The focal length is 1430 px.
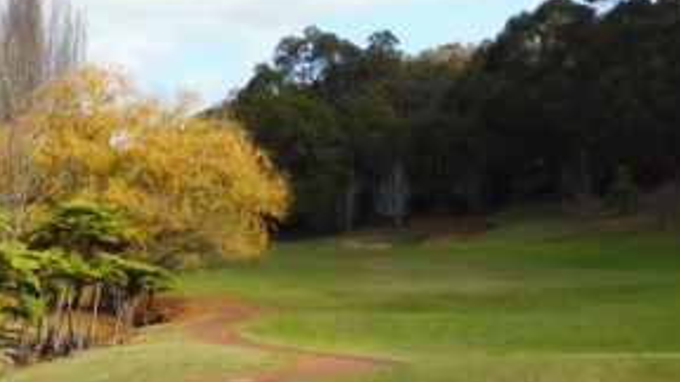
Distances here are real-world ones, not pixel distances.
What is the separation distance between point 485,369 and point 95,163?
1098 inches

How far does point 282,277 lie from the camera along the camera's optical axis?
225ft

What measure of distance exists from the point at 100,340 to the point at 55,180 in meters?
11.3

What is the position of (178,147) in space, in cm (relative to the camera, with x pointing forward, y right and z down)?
(5690, -637, -171)

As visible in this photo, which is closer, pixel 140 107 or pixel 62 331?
pixel 62 331

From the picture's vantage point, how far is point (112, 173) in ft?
188

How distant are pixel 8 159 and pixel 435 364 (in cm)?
2686

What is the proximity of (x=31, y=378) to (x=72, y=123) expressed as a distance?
84.1 feet

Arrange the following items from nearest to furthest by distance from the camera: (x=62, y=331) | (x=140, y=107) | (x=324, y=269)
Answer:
(x=62, y=331) → (x=140, y=107) → (x=324, y=269)

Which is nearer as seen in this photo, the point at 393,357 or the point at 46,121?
the point at 393,357

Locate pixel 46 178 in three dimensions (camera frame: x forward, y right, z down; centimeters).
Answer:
(5859, -1191, -51)

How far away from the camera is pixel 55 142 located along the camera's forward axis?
57279 millimetres

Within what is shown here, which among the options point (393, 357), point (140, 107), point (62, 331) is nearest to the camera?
point (393, 357)

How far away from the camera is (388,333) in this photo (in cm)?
4675

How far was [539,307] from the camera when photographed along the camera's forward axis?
53052mm

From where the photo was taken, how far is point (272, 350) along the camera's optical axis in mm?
41912

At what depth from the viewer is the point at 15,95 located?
63.8 metres

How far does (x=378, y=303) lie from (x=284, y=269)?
15.5 m

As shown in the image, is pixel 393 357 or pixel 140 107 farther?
pixel 140 107

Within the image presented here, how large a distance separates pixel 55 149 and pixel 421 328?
18.1 m

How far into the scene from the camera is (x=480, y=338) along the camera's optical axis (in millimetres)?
45363

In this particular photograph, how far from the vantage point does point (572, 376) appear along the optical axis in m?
31.6

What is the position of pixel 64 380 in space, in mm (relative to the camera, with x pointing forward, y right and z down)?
(33542, -6443, 4454)
